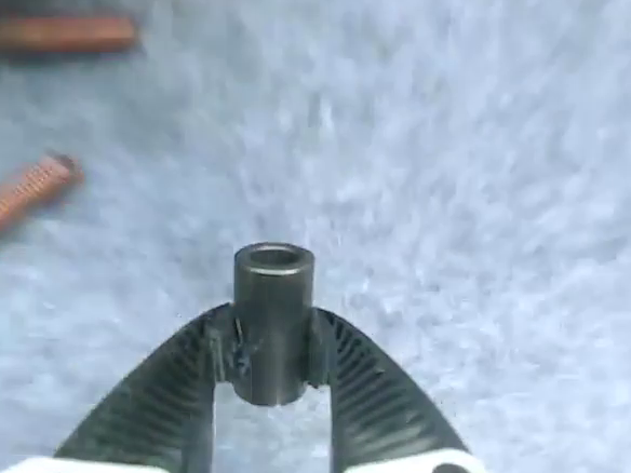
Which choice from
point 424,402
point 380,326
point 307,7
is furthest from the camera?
point 380,326

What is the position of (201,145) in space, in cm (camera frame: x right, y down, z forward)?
(-2.8, -2.3, 12.2)

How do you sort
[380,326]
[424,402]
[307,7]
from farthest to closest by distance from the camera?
1. [380,326]
2. [307,7]
3. [424,402]

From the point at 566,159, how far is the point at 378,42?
0.180ft

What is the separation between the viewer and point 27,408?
0.14m

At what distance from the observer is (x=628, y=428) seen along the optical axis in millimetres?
144

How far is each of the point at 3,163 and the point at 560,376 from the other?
0.16 meters

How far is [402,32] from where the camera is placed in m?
0.12

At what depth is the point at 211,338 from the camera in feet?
0.36

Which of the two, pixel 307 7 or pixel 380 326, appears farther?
pixel 380 326

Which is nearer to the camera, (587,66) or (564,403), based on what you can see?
(587,66)

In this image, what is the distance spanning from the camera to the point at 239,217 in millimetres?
127

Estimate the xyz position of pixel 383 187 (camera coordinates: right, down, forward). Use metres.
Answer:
(0.017, -0.012, 0.125)

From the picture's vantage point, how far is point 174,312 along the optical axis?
0.14 metres

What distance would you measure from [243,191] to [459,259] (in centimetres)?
5.9

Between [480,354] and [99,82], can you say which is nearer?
[99,82]

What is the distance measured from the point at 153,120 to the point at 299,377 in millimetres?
71

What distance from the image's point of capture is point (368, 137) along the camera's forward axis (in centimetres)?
12.1

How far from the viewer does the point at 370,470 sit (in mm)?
77

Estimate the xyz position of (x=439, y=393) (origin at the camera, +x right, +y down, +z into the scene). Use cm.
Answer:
(3.5, 4.5, 14.2)

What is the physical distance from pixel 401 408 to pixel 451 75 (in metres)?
0.08

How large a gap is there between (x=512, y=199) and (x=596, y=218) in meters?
0.02

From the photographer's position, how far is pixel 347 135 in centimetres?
12.1
